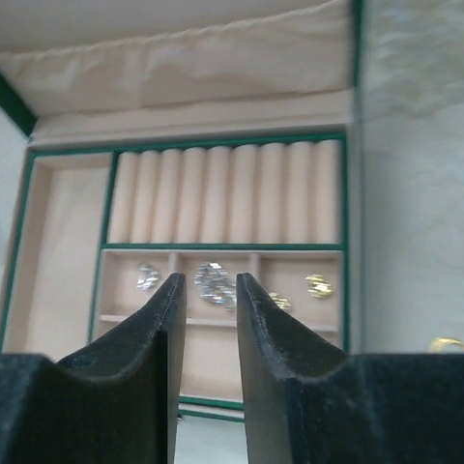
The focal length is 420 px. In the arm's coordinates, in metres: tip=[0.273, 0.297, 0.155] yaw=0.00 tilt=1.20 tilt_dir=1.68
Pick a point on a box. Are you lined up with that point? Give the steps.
Box: at (182, 103)
Spot straight below the gripper: (271, 321)
Gap right in the picture ≈ -0.042 m
Gap up in the picture ≈ 0.132 m
Picture right, in the arm's axes = (cos(yaw), sin(yaw)) = (cos(0.00), sin(0.00)) = (1.000, 0.000)
Picture up, in the arm's axes = (-sin(yaw), cos(yaw)) = (0.000, 1.000)
Move = gap right × picture right + gap up × picture up = -0.042 × (1.000, 0.000) + 0.132 × (0.000, 1.000) = (-0.042, 0.132) m
New position = tip + move = (0.273, 0.297) + (-0.042, 0.132) = (0.231, 0.429) m
Length of the move = √((-0.042)² + 0.132²) = 0.139 m
Lined up (within 0.02 m)? 0.139 ≥ 0.02, so no
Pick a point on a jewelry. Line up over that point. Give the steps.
Jewelry: at (319, 285)
Spot straight below the gripper: (271, 321)
Gap right in the picture ≈ 0.035 m
Gap up in the picture ≈ 0.014 m
Picture right, in the arm's axes = (cos(yaw), sin(yaw)) = (cos(0.00), sin(0.00)) = (1.000, 0.000)
Picture up, in the arm's axes = (-sin(yaw), cos(yaw)) = (0.000, 1.000)
Move = gap right × picture right + gap up × picture up = 0.035 × (1.000, 0.000) + 0.014 × (0.000, 1.000) = (0.035, 0.014) m
New position = tip + move = (0.273, 0.297) + (0.035, 0.014) = (0.308, 0.311) m
Length of the move = √(0.035² + 0.014²) = 0.038 m
Already lined up (within 0.02 m)? 0.038 ≥ 0.02, so no
